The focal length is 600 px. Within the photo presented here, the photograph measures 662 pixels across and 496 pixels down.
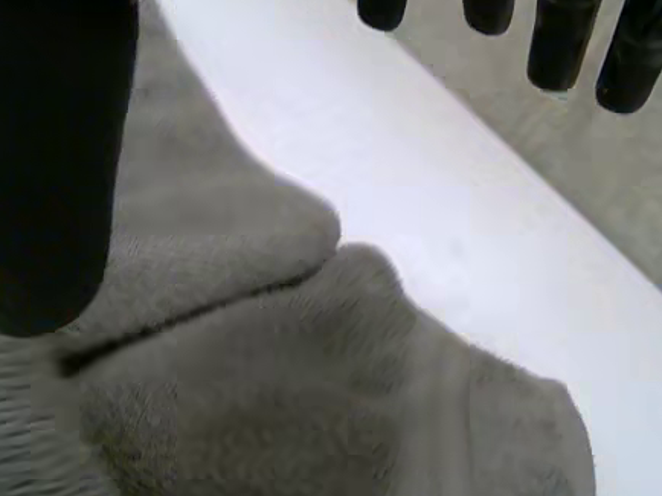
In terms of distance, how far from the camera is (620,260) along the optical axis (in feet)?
1.902

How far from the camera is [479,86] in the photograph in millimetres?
687

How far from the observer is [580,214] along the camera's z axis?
0.621 meters

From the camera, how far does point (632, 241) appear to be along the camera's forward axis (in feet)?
1.937

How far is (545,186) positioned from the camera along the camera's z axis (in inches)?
24.78

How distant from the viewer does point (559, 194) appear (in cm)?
63.4

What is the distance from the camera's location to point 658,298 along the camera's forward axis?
0.555m

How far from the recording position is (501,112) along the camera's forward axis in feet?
2.206

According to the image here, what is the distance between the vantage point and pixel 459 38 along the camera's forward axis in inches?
27.38
